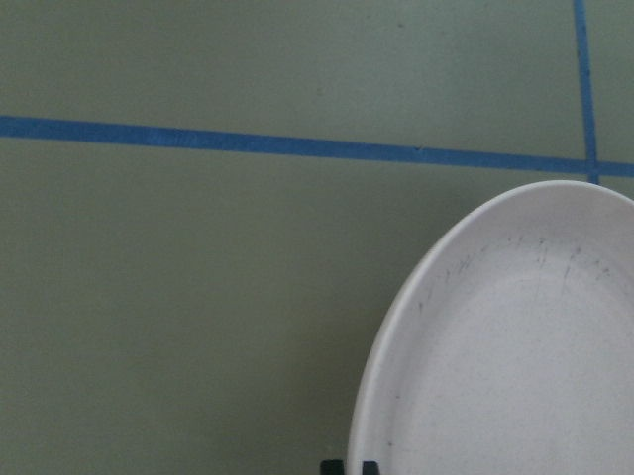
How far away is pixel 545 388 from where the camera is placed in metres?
0.222

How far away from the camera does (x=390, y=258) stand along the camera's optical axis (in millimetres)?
261

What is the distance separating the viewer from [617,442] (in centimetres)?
23.2

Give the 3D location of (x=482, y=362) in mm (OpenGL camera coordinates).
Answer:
(76, -56, -211)

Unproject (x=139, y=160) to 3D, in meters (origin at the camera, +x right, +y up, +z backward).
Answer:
(-0.088, 0.039, -0.229)

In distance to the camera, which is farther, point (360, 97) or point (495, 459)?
point (360, 97)

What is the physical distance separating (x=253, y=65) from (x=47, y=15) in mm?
102

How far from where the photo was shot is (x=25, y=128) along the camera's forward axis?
8.48 inches

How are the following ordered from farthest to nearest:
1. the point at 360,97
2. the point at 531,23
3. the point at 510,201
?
the point at 531,23
the point at 360,97
the point at 510,201

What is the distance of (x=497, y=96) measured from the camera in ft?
0.968

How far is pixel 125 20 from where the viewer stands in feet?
0.769

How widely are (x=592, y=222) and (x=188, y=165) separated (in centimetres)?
20.2

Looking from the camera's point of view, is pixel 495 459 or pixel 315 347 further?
pixel 315 347

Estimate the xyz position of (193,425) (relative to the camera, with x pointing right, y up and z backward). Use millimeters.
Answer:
(-60, -90, -223)

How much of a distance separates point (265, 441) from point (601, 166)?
279 millimetres

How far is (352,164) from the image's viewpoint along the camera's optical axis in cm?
26.1

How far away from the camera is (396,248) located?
0.863 ft

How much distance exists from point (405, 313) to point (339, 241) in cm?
9.3

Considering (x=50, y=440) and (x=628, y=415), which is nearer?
(x=50, y=440)

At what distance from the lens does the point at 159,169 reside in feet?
0.758

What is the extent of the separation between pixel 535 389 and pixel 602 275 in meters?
0.071

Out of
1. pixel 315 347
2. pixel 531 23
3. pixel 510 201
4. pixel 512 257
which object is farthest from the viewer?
pixel 531 23

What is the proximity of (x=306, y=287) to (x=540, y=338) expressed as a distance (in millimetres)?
119
